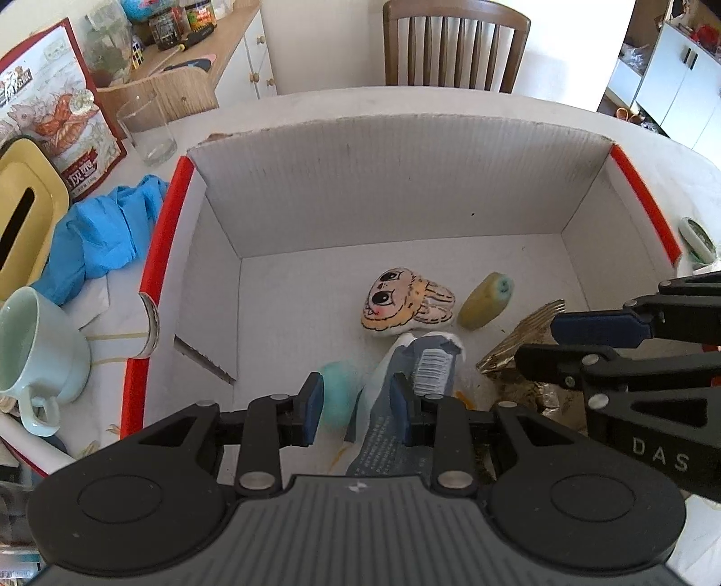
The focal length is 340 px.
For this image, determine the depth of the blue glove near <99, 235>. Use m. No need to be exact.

0.23m from the camera.

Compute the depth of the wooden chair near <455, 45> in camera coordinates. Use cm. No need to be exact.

That's 77cm.

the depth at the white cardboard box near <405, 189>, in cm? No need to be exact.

The depth is 21cm.

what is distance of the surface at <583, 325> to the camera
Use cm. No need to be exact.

I'd say 14cm.

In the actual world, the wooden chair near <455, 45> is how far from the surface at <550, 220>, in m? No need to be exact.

Somewhere around 0.90m.

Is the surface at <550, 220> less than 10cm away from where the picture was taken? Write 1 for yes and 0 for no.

0

